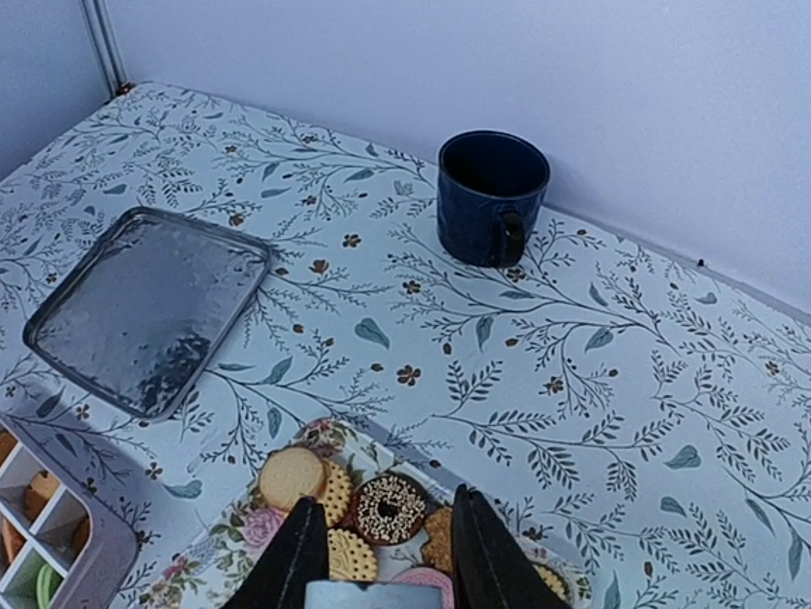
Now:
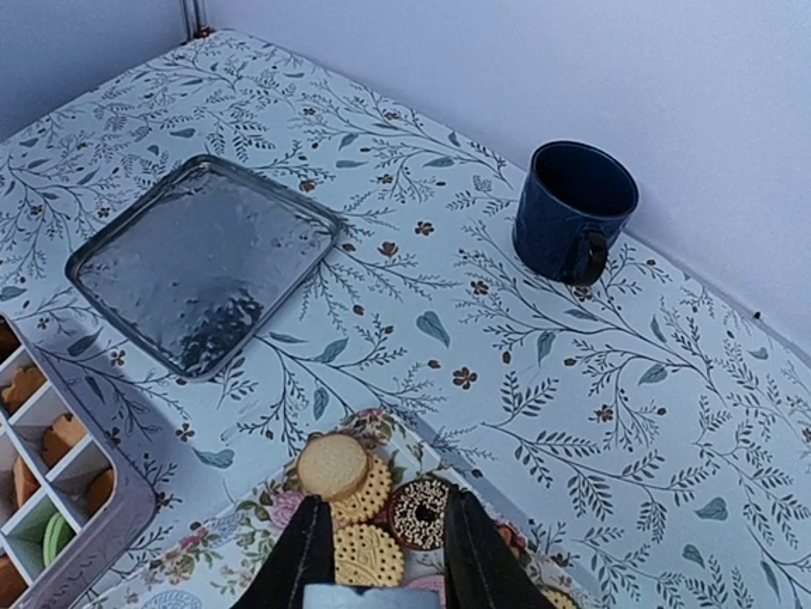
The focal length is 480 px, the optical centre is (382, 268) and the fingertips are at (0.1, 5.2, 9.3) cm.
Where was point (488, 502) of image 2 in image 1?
[448, 489]
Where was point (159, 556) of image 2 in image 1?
[146, 590]
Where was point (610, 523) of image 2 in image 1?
[579, 490]
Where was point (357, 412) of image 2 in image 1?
[308, 424]
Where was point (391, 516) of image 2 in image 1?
[355, 517]
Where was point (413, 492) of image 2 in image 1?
[372, 491]
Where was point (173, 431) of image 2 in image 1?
[143, 471]
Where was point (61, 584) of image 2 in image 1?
out of view
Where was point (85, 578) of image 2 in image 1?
out of view
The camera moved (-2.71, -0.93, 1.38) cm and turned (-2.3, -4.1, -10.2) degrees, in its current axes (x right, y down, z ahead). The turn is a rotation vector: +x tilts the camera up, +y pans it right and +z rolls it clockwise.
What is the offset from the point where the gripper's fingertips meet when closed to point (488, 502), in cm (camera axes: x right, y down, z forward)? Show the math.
Match in image 1: (448, 489)
Lens distortion: too large to triangulate
Estimated depth ~ 25.3 cm
Right of the camera ~ 6.2 cm
Down from the camera ~ 13.7 cm
Offset = (right, down, depth) - fingertips = (6.2, 13.7, 25.3) - (0.1, 5.2, 9.3) = (6.1, 8.5, 16.0) cm
Between the fingers? no
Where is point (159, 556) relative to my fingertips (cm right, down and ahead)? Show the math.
Match in image 1: (146, 590)
Lens distortion: too large to triangulate
Estimated depth ~ 22.0 cm
Right of the camera ~ -12.8 cm
Down from the camera ~ 16.5 cm
Offset = (right, down, depth) - fingertips = (-12.8, 16.5, 22.0) - (0.1, 5.2, 9.3) = (-12.9, 11.3, 12.7) cm
Between the fingers? no
